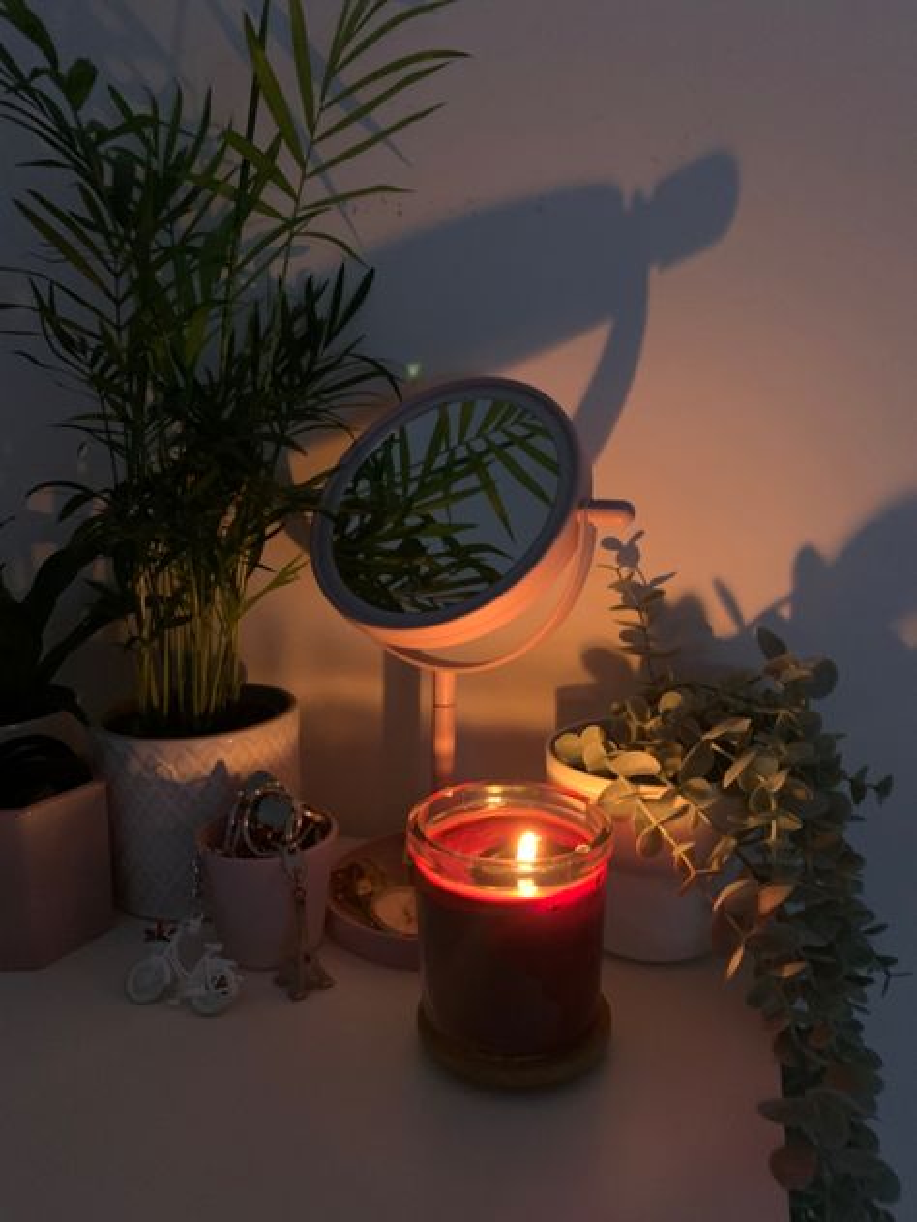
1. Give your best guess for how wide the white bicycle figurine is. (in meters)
0.055
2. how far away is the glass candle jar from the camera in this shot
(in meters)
0.757
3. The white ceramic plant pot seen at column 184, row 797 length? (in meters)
0.138
